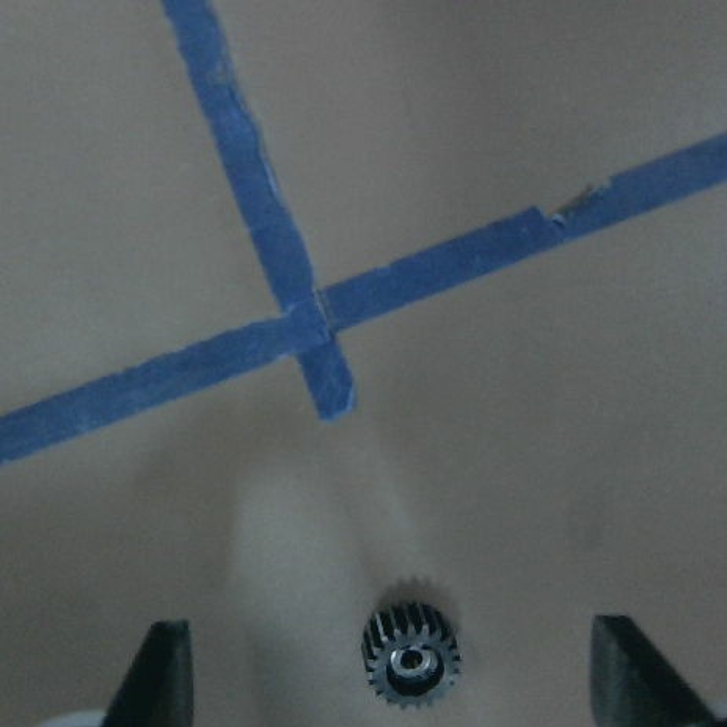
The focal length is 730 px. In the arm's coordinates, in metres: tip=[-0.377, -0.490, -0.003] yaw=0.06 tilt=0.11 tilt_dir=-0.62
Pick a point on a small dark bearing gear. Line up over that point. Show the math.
Small dark bearing gear: at (413, 653)
Going straight down, the gripper lands at: (380, 616)
Offset right in the picture: about 0.007 m
Offset up in the picture: about -0.009 m
Picture right, in the arm's axes = (cos(yaw), sin(yaw)) = (cos(0.06), sin(0.06)) = (0.998, 0.060)
Picture up, in the arm's axes = (-sin(yaw), cos(yaw)) = (-0.060, 0.998)
Move = offset right * picture right + offset up * picture up = 0.007 * (0.998, 0.060) + (-0.009) * (-0.060, 0.998) = (0.008, -0.009) m
New position = tip + move = (-0.377, -0.490) + (0.008, -0.009) = (-0.369, -0.499) m
Distance to move = sqrt(0.008^2 + (-0.009)^2) = 0.012 m
Lined up before moving (within 0.02 m)? 0.012 < 0.02, so yes
